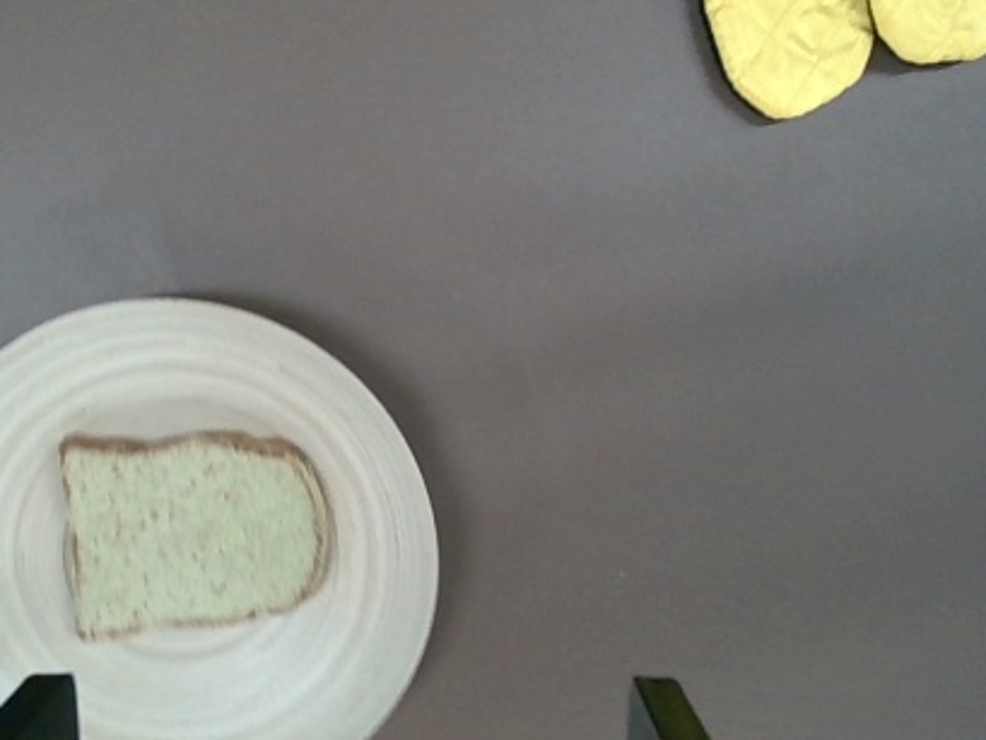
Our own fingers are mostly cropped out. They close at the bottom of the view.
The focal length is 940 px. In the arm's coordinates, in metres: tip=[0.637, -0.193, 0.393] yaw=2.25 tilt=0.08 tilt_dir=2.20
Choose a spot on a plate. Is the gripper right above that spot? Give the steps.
Plate: pixel (208, 724)
Spot straight below the gripper: (340, 431)
Error right in the picture: about -0.084 m
Error up in the picture: about -0.177 m
Picture right, in the arm's axes = (cos(yaw), sin(yaw)) = (cos(2.25), sin(2.25)) = (-0.628, 0.778)
Picture up, in the arm's axes = (-sin(yaw), cos(yaw)) = (-0.778, -0.628)
Move = error right * picture right + error up * picture up = -0.084 * (-0.628, 0.778) + (-0.177) * (-0.778, -0.628) = (0.190, 0.046) m
Target = tip + move = (0.637, -0.193) + (0.190, 0.046) = (0.827, -0.147) m
Length of the move = sqrt(0.190^2 + 0.046^2) = 0.195 m
Lined up (within 0.02 m)? 0.195 >= 0.02, so no
